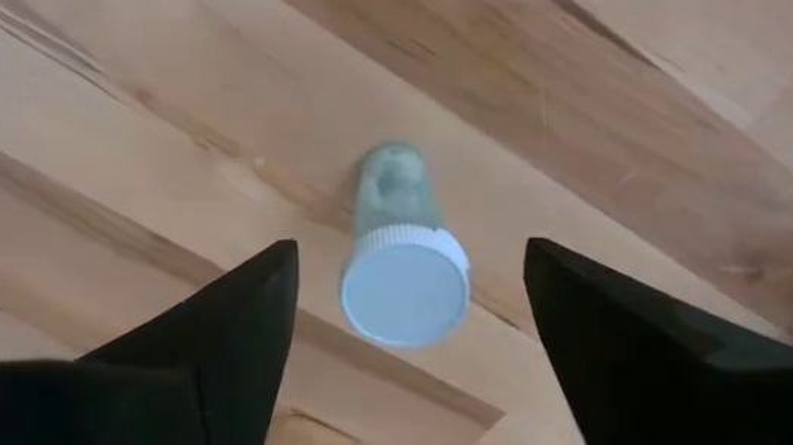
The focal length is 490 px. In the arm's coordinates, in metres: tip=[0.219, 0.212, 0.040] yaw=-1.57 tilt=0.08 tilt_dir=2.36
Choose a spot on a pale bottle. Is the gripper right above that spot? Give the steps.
Pale bottle: at (398, 253)
Going straight down, the gripper lands at: (418, 255)
Offset right in the picture ≈ -0.004 m
Offset up in the picture ≈ 0.007 m
Picture right, in the arm's axes = (cos(yaw), sin(yaw)) = (cos(-1.57), sin(-1.57)) = (0.001, -1.000)
Picture up, in the arm's axes = (-sin(yaw), cos(yaw)) = (1.000, 0.001)
Move = offset right × picture right + offset up × picture up = -0.004 × (0.001, -1.000) + 0.007 × (1.000, 0.001) = (0.007, 0.004) m
Goal = tip + move = (0.219, 0.212) + (0.007, 0.004) = (0.226, 0.216) m
Distance to move = √(0.007² + 0.004²) = 0.008 m
Lined up (within 0.02 m)? 0.008 < 0.02, so yes
